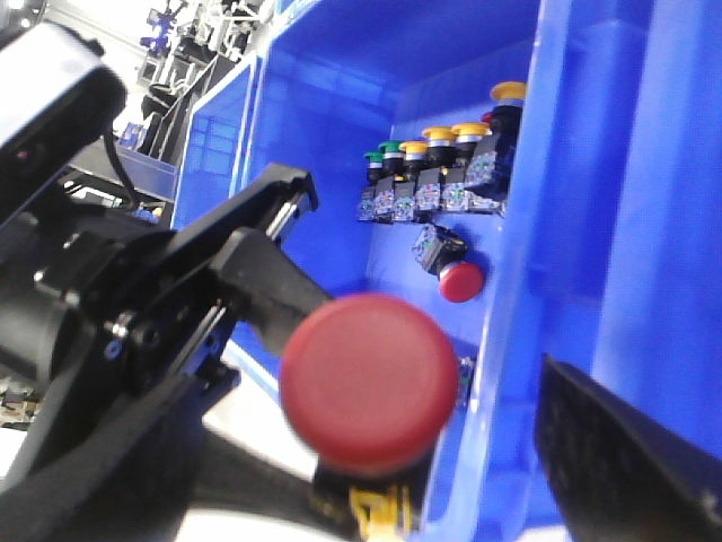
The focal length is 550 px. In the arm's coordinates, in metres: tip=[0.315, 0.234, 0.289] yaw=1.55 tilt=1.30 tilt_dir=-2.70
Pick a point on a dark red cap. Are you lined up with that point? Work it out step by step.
Dark red cap: at (369, 377)
Going straight down, the gripper lands at: (369, 409)
Offset right in the picture ≈ 0.015 m
Offset up in the picture ≈ -0.002 m
Picture right, in the arm's axes = (cos(yaw), sin(yaw)) = (cos(1.55), sin(1.55)) = (0.021, 1.000)
Picture up, in the arm's axes = (-sin(yaw), cos(yaw)) = (-1.000, 0.021)
Move = offset right · picture right + offset up · picture up = 0.015 · (0.021, 1.000) + (-0.002) · (-1.000, 0.021) = (0.002, 0.015) m
New position = tip + move = (0.315, 0.234) + (0.002, 0.015) = (0.317, 0.249) m
Length of the move = √(0.002² + 0.015²) = 0.015 m
Lined up (within 0.02 m)? 0.015 < 0.02, so yes
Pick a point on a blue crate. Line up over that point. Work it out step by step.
Blue crate: at (625, 237)
Going straight down, the gripper lands at: (369, 409)
Offset right in the picture ≈ 0.031 m
Offset up in the picture ≈ 0.055 m
Picture right, in the arm's axes = (cos(yaw), sin(yaw)) = (cos(1.55), sin(1.55)) = (0.021, 1.000)
Picture up, in the arm's axes = (-sin(yaw), cos(yaw)) = (-1.000, 0.021)
Move = offset right · picture right + offset up · picture up = 0.031 · (0.021, 1.000) + 0.055 · (-1.000, 0.021) = (-0.054, 0.032) m
New position = tip + move = (0.315, 0.234) + (-0.054, 0.032) = (0.261, 0.266) m
Length of the move = √((-0.054)² + 0.032²) = 0.063 m
Lined up to begin with (within 0.02 m)? 0.063 ≥ 0.02, so no
